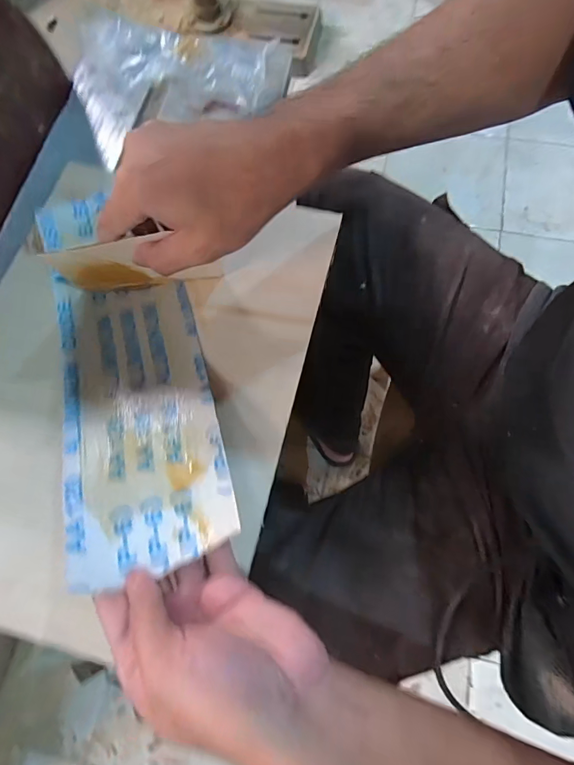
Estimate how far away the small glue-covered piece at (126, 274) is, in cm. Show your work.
Endpoints: (68, 281), (219, 262)
Real size ≈ 10.7 cm
Size in the image = √((219 − 68)² + (281 − 262)²) = 152 px
Focal length ≈ 400 px
Depth = focal length × real size ÷ size in the image = 400 × 10.7 ÷ 152 = 28.2 cm
